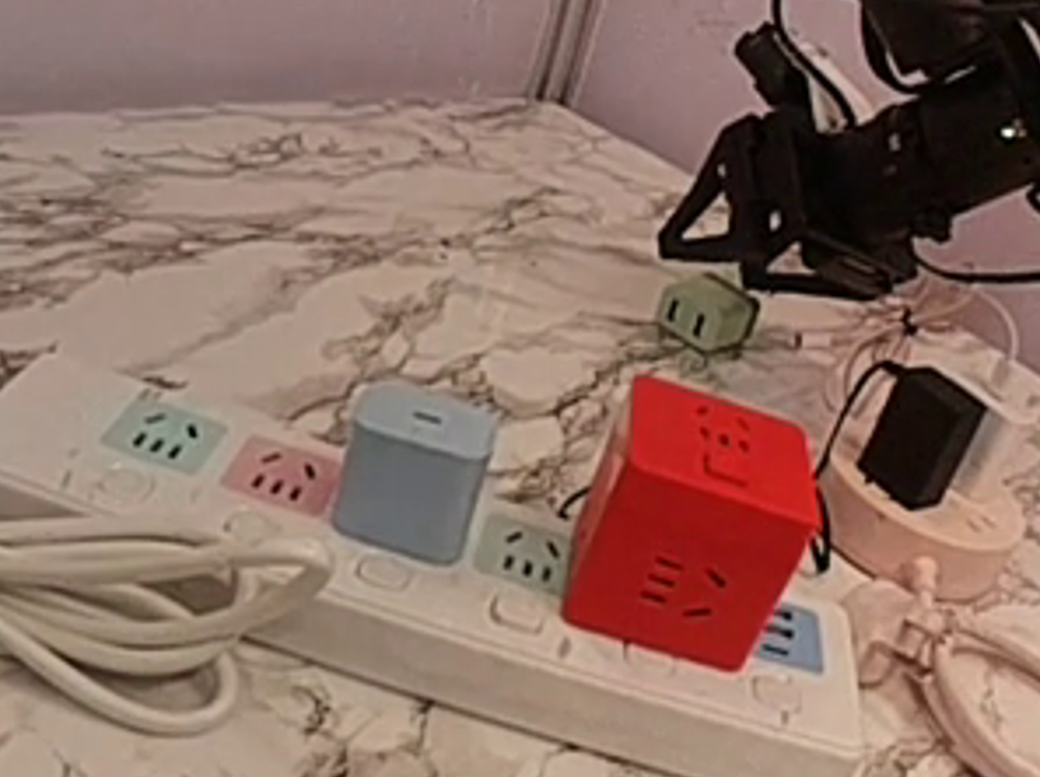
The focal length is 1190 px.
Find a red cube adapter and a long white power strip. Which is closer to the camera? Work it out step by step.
Red cube adapter: at (695, 526), depth ≈ 31.7 cm
Long white power strip: at (82, 439), depth ≈ 37.5 cm
Compare the depths: 31.7 < 37.5
Closer to the camera: red cube adapter
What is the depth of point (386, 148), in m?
0.799
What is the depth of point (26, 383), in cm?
39.7
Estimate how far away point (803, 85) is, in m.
0.547
